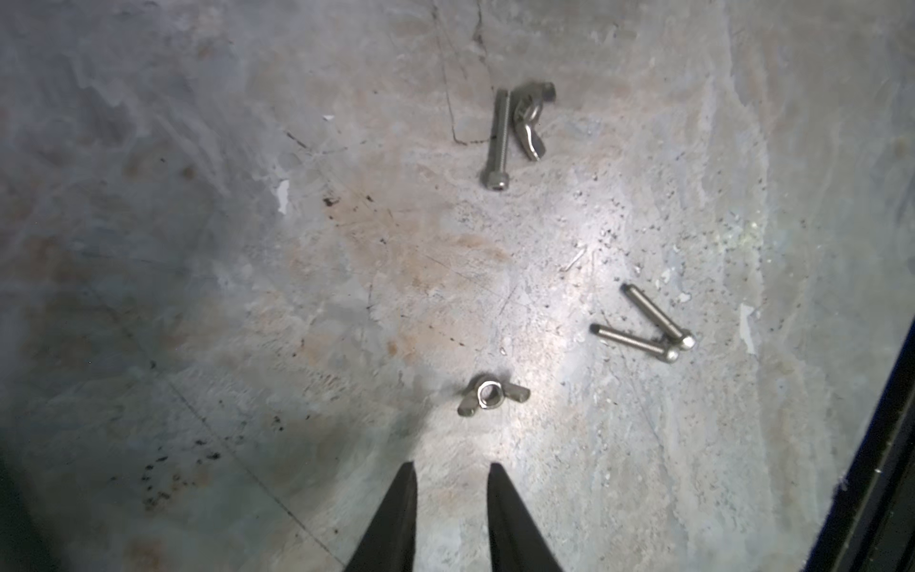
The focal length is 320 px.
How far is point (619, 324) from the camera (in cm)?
14.1
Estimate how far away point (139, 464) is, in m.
0.12
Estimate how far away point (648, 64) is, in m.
0.13
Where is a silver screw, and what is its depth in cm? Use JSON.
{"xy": [497, 179], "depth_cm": 12.4}
